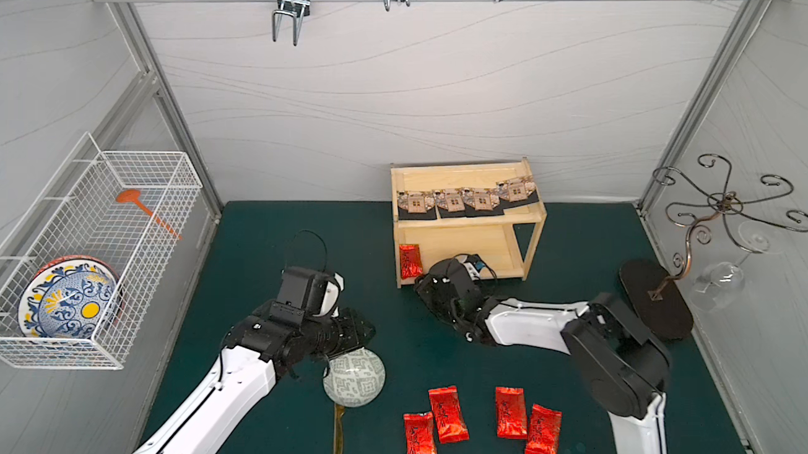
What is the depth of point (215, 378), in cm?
50.7
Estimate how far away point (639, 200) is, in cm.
127.2
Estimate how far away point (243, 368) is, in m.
0.52
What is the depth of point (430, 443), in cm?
82.0
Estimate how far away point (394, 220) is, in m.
0.90
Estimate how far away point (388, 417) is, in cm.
86.7
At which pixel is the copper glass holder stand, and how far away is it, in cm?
(658, 295), 102.5 cm
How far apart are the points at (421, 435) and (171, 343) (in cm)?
61.2
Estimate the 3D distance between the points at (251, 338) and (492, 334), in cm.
36.6
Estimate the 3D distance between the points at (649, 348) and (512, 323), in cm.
19.4
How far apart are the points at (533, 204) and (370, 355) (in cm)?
44.9
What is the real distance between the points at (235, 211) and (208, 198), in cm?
7.6
